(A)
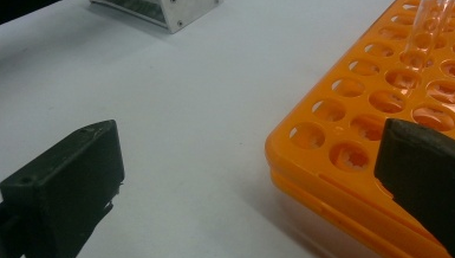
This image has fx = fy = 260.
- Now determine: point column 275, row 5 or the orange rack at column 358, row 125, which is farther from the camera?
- Point column 275, row 5
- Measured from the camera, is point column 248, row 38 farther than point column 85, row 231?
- Yes
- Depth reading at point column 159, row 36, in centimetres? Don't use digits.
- Thirty-four centimetres
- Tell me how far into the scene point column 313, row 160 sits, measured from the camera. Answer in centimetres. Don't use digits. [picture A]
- Twelve centimetres
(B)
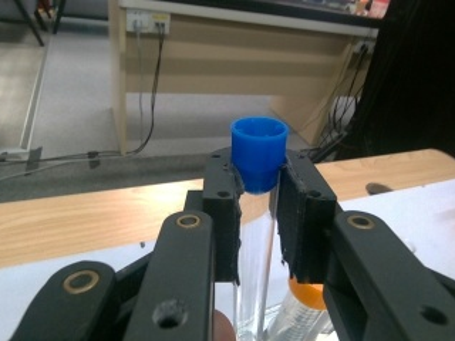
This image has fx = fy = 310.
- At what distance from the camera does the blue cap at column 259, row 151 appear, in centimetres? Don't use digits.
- Nine centimetres
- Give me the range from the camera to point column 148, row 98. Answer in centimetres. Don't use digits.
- One hundred sixty-seven centimetres
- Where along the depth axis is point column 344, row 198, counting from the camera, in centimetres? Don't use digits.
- Forty-two centimetres
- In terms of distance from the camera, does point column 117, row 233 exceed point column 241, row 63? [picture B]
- No
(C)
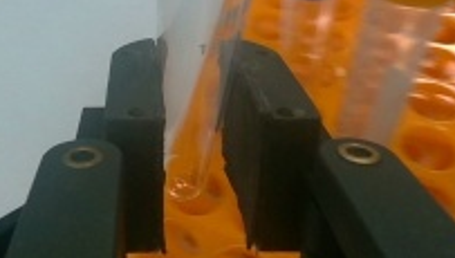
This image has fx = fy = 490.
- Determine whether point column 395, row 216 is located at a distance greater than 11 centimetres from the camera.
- No
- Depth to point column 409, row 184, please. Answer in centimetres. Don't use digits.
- Seven centimetres
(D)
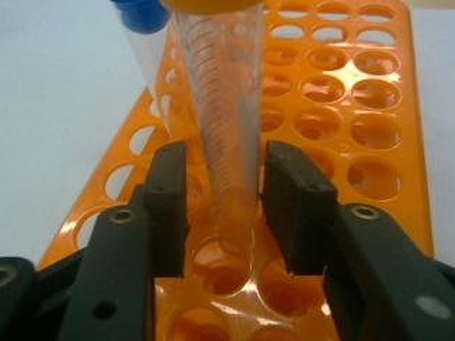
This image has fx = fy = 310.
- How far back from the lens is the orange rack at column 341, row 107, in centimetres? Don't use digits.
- Fourteen centimetres
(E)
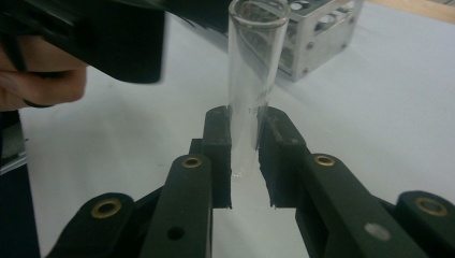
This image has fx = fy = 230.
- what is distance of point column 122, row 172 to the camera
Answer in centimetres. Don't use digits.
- Twenty-one centimetres
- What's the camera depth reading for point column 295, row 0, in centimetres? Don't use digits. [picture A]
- Thirty-four centimetres
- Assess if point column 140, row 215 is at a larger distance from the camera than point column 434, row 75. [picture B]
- No
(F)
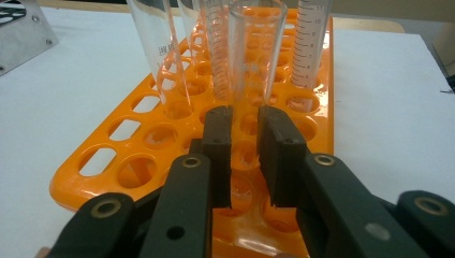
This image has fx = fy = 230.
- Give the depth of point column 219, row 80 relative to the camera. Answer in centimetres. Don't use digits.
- Twelve centimetres
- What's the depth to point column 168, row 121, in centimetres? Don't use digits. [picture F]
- Thirteen centimetres
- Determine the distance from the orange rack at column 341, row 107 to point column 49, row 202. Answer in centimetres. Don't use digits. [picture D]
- Sixteen centimetres
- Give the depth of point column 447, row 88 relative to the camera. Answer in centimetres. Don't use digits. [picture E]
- Twenty-three centimetres
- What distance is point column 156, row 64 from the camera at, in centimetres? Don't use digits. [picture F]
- Eleven centimetres
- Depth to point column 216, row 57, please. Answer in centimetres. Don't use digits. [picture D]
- Six centimetres
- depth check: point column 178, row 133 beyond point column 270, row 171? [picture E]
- Yes
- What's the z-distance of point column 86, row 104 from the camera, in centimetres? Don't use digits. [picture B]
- One hundred ninety-five centimetres
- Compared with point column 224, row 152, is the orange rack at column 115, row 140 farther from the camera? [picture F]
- Yes
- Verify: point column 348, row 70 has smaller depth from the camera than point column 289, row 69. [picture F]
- No
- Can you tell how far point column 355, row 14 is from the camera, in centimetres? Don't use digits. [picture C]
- Twenty-two centimetres
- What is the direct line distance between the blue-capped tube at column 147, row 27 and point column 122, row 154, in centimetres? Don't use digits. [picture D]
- Seven centimetres
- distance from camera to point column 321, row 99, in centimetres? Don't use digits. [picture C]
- Nineteen centimetres
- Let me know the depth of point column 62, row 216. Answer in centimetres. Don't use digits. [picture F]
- Fourteen centimetres
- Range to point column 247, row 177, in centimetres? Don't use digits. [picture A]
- Eighteen centimetres
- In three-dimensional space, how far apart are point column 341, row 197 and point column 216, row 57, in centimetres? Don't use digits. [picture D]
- Seven centimetres
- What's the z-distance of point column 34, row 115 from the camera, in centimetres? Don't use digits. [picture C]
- Twenty-four centimetres
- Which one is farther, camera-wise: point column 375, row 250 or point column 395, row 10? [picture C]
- Point column 395, row 10
